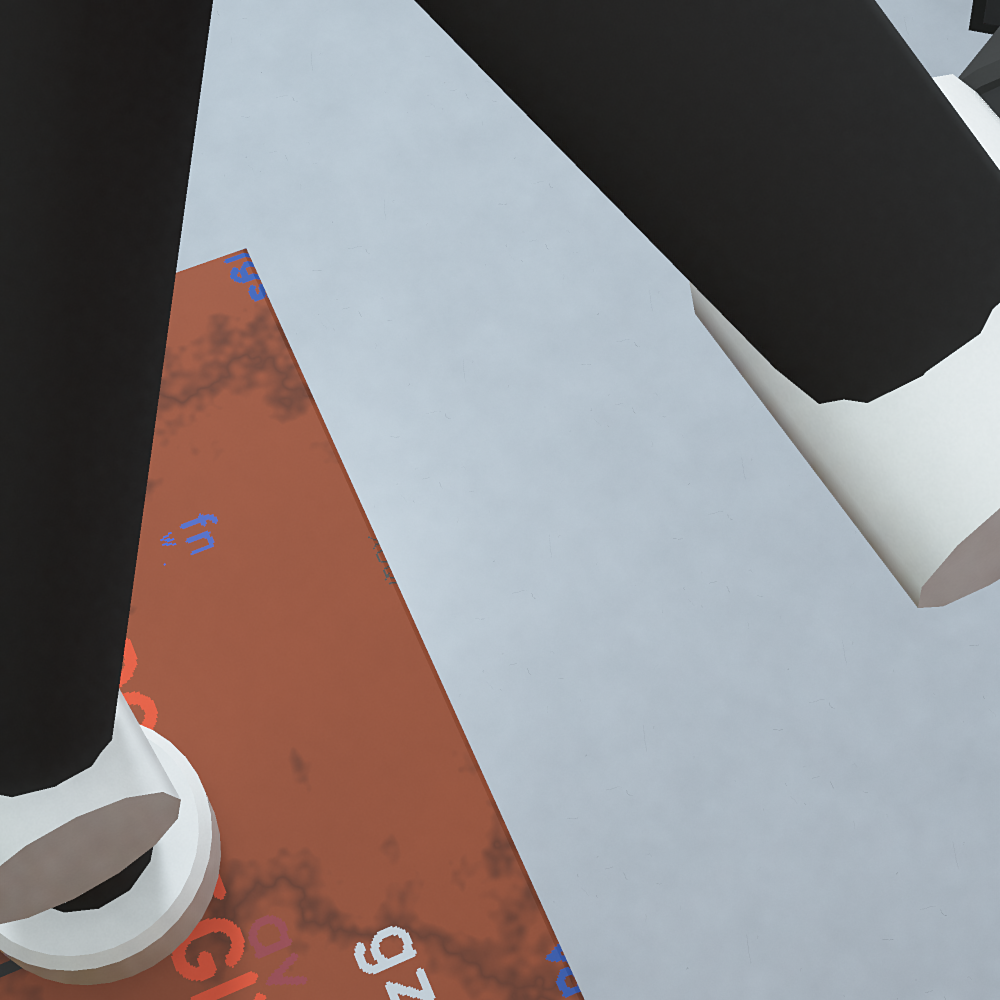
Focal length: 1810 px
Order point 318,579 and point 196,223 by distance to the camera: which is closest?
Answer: Point 318,579.
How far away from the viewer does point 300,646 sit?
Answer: Around 0.681m.
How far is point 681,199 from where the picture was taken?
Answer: Around 0.275m.
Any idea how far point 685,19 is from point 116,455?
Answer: Around 0.164m.
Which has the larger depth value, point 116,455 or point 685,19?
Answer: Point 116,455.
